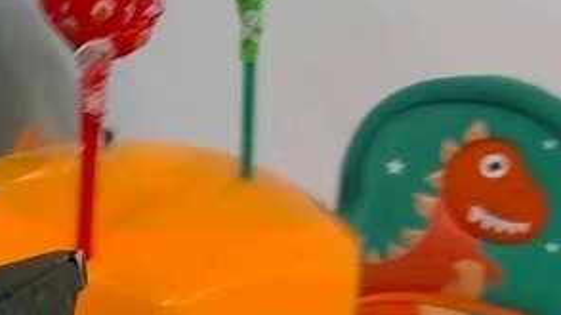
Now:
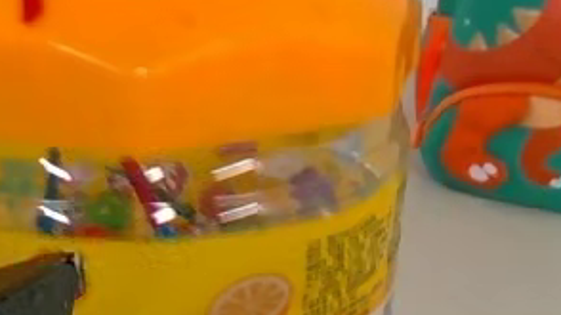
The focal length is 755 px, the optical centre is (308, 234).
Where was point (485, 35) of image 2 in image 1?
[378, 250]
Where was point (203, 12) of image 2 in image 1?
[217, 256]
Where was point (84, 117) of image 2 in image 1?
out of view
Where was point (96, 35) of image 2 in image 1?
[135, 273]
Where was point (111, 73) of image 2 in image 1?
[147, 303]
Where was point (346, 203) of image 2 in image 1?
out of view
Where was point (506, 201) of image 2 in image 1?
out of view
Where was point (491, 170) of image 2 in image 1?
out of view
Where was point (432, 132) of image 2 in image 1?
out of view
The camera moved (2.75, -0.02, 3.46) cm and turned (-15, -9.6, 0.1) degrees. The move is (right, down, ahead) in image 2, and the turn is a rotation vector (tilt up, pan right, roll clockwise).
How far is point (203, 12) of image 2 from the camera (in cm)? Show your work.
In image 1: (217, 256)
Lens distortion: small
With the camera's turn undone = (217, 256) rotated by (15, 9.6, -0.1) degrees = (344, 55)
Disparity in x = 344 - 203 = 141 px
Pixels from centre = 344 - 308 = 36 px
Depth = (focal length × move right - pixels from centre × move ahead) / disparity = (755 × 2.75 - 36 × 3.46) / 141 = (2076.25 - 124.56) / 141 = 1951.69 / 141 = 13.8 cm
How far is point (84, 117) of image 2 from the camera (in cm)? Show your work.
In image 1: out of view, so can't triangulate
Depth by eye ≈ 13.8 cm
